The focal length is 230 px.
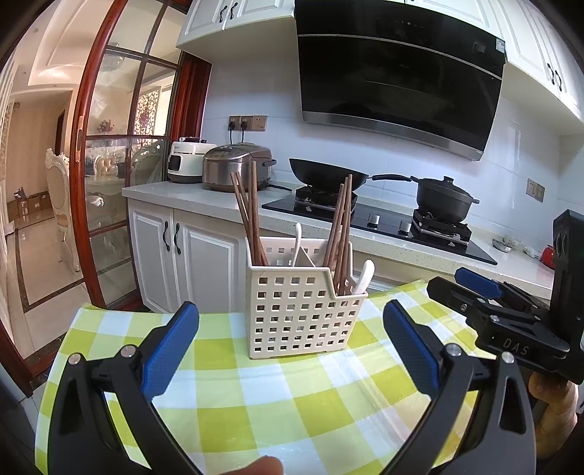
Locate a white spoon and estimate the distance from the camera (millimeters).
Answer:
(365, 276), 264 millimeters

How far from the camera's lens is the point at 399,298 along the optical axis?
0.455 m

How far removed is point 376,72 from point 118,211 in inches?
58.14

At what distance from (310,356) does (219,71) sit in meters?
1.610

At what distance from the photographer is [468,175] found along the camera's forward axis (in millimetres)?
852

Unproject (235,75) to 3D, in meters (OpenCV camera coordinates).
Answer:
(-0.349, -1.036, 1.103)

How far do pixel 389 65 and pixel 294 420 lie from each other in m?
1.086

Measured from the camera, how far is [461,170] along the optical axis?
33.74 inches

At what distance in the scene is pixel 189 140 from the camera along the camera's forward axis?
1039 mm

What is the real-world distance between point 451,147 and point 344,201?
89.1cm

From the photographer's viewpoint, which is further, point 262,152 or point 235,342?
point 262,152

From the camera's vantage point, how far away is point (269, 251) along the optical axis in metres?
0.298

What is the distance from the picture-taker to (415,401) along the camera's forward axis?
0.207 m

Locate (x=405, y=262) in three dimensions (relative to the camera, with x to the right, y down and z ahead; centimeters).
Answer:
(30.0, 5.8, 53.9)

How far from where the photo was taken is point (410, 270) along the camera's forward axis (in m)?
0.540

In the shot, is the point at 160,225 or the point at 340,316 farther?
the point at 160,225

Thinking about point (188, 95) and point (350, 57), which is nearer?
point (350, 57)

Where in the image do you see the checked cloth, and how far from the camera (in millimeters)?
(329, 398), 222 millimeters

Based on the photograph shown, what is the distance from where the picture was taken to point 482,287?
0.547 feet
